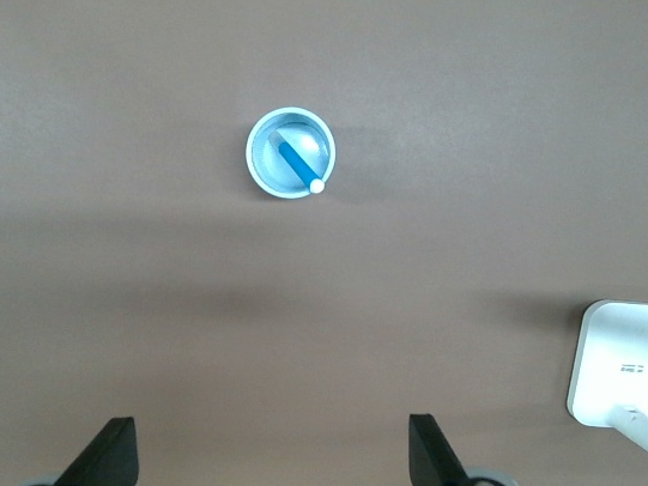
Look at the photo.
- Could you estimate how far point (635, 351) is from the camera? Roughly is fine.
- ~59 cm
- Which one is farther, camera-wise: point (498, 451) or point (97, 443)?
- point (498, 451)
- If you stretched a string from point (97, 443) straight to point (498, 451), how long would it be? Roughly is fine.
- ~63 cm
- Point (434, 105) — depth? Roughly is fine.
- ~55 cm
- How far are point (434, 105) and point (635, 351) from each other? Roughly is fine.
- ~40 cm
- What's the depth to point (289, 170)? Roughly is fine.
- ~56 cm
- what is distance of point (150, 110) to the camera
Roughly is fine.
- ~55 cm
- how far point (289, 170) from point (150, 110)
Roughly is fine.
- ~18 cm
